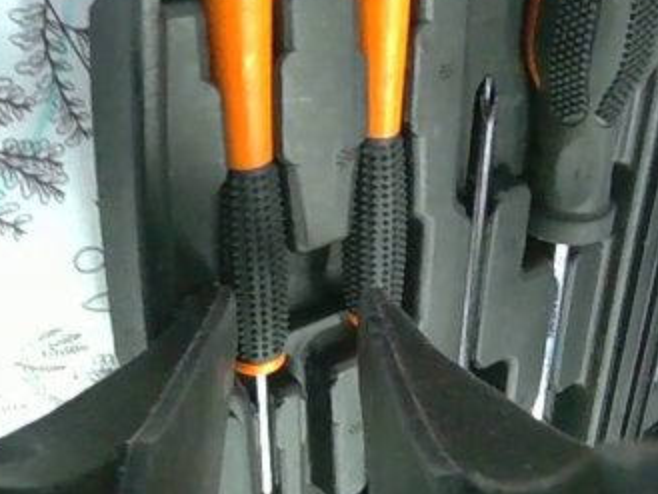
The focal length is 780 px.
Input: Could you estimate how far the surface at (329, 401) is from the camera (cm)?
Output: 17.3 cm.
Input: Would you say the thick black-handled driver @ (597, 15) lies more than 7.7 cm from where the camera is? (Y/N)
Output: Y.
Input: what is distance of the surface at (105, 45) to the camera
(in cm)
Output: 12.3 cm.
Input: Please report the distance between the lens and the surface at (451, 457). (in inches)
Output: 2.8 in.
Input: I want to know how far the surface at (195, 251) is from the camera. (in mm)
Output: 143 mm.
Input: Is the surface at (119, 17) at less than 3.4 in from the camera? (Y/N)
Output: N.
